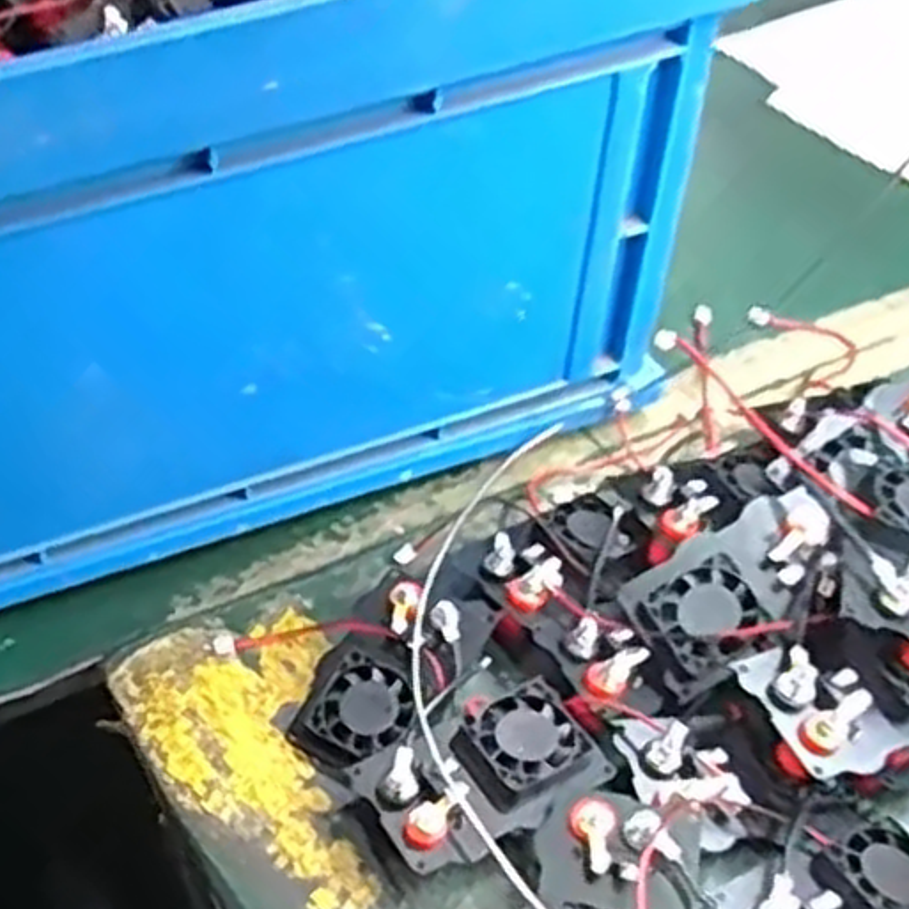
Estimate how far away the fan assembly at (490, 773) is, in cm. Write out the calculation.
Endpoints: (386, 840), (571, 713)
Actual span ~ 8.9 cm
Apparent span = sqrt((571 - 386)**2 + (840 - 713)**2) = 224 px
Focal length ~ 1230 px
Depth = focal length * actual span / apparent span = 1230 * 8.9 / 224 = 48.9 cm
